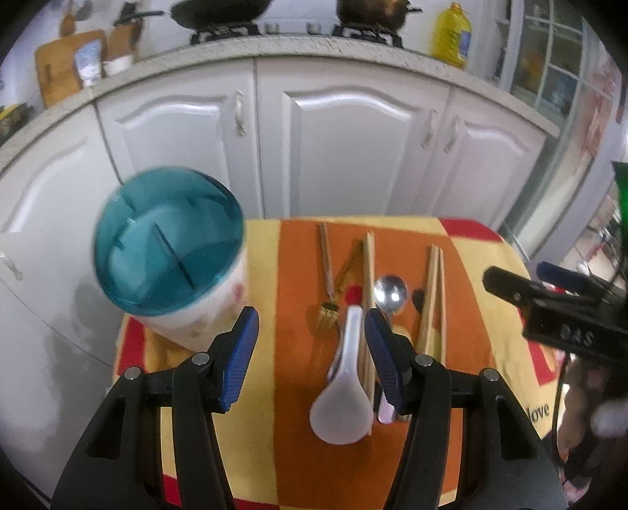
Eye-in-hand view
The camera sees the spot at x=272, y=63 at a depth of 0.373 metres.
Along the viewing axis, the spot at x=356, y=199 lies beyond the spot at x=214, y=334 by 0.494 metres.
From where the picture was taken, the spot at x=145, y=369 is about 0.191 metres away.
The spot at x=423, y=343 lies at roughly 0.229 metres from the camera.
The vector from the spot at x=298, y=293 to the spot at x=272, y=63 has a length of 0.453 metres.
